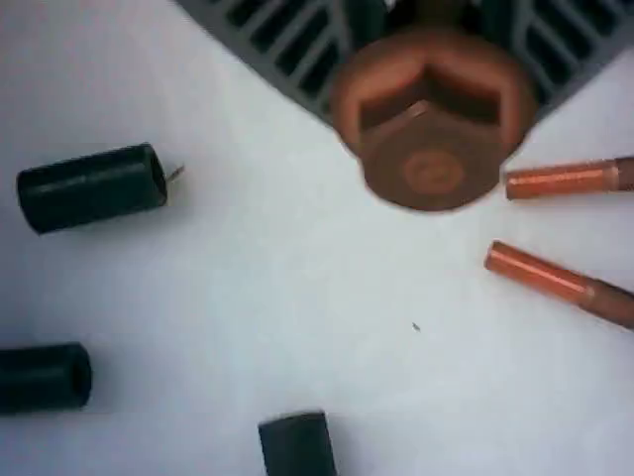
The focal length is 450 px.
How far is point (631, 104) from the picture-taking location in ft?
0.835

